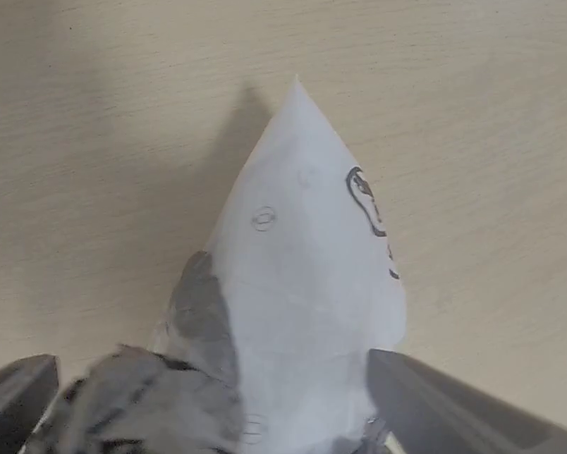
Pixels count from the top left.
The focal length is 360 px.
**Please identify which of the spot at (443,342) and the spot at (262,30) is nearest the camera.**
spot at (262,30)

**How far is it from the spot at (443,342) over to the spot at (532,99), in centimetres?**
16.1

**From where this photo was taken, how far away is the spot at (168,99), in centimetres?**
15.5

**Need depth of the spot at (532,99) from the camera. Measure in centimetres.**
21.3

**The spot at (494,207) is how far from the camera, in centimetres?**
20.4

